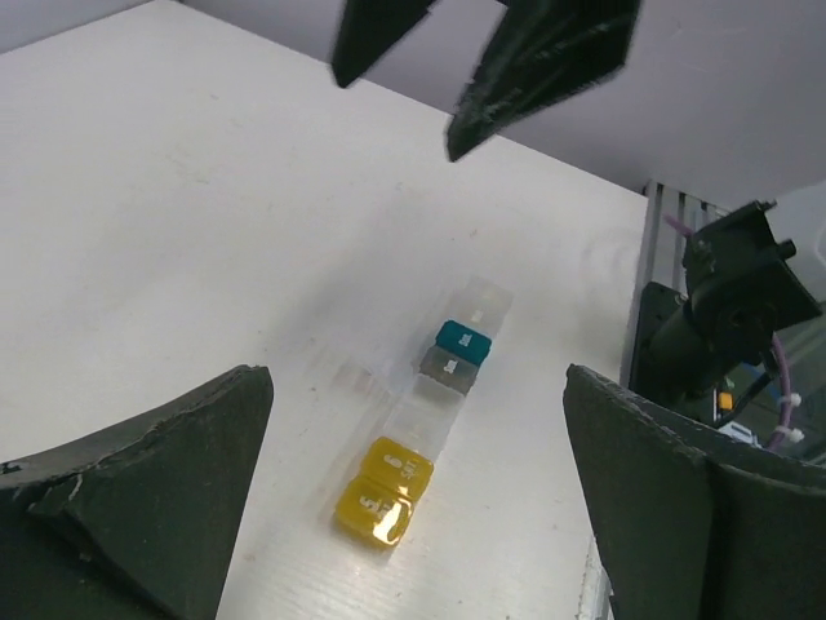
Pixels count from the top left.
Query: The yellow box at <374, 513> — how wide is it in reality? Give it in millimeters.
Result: 41 mm
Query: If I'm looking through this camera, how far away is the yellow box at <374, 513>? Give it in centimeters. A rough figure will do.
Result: 29 cm
